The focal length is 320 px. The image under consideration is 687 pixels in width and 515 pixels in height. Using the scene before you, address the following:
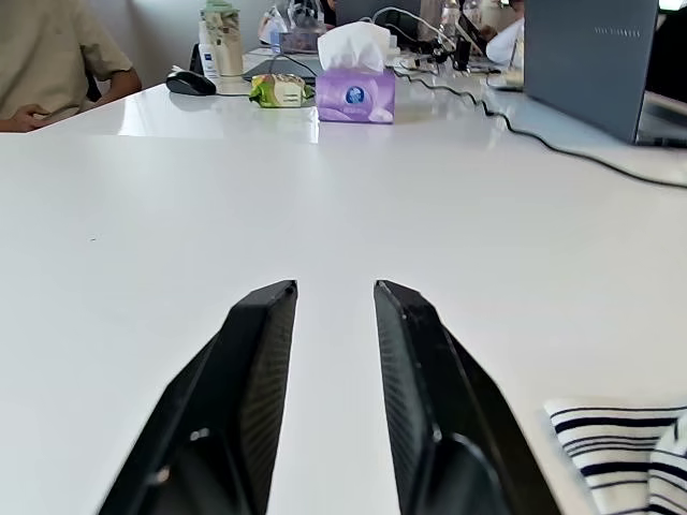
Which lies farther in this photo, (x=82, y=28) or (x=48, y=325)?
(x=82, y=28)

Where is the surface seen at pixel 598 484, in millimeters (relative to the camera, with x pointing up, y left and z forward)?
(-77, -93, 119)

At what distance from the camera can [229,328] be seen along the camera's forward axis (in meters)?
0.07

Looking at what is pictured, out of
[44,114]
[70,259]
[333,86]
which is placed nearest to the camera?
[70,259]

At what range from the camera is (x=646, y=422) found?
0.447 ft

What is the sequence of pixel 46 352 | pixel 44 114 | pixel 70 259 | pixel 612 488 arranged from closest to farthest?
pixel 612 488
pixel 46 352
pixel 70 259
pixel 44 114

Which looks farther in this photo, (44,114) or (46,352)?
(44,114)

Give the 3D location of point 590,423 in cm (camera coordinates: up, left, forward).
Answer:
(-6.2, -10.3, 13.6)

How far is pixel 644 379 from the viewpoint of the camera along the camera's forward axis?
0.510ft

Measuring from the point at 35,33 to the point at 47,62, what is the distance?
0.228ft

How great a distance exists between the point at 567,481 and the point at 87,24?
4.342 ft

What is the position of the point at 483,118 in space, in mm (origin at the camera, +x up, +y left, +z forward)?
(265, -231, 547)

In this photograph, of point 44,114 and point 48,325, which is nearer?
point 48,325

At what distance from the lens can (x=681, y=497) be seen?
4.42 inches

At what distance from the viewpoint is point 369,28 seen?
462mm

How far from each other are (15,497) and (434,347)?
16.0 centimetres

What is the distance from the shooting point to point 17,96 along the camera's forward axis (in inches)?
31.76

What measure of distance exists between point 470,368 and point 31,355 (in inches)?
8.37

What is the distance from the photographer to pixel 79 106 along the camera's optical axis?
0.90 metres

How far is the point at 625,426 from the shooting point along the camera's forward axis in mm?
135

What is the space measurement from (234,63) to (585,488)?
32.11 inches

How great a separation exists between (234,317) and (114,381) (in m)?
0.13

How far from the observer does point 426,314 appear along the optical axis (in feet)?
0.24
